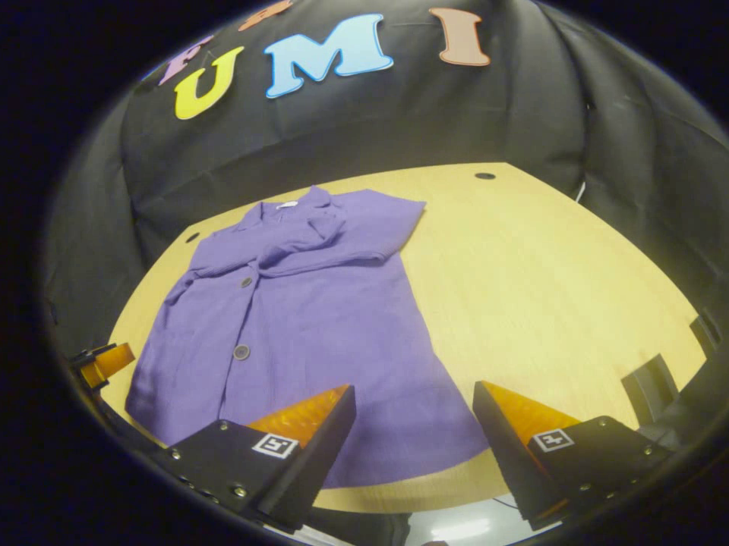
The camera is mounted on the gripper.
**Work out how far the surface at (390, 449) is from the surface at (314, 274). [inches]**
9.8 inches

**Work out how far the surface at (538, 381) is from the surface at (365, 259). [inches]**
10.2 inches

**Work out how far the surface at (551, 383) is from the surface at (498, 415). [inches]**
4.3 inches

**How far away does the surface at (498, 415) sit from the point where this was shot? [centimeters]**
8.7 centimeters

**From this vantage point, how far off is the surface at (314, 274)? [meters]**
0.321 meters

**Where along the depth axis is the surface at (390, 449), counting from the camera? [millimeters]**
137 millimeters

